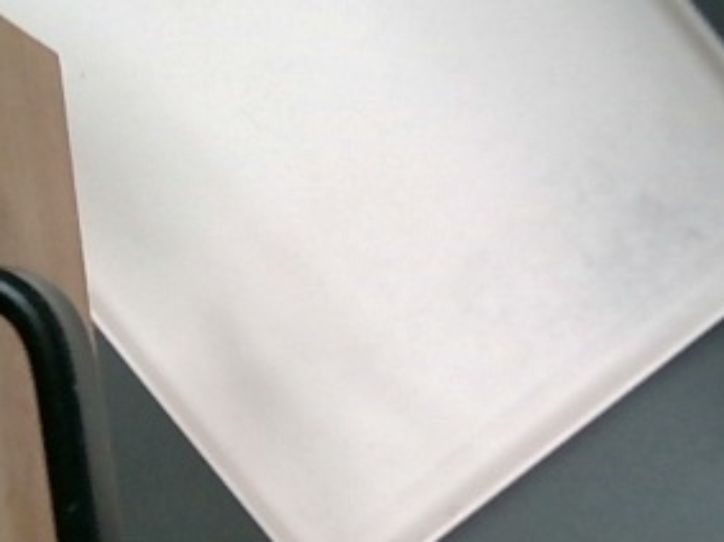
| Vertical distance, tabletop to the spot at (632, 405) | 0 cm |
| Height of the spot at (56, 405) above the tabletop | 26 cm |
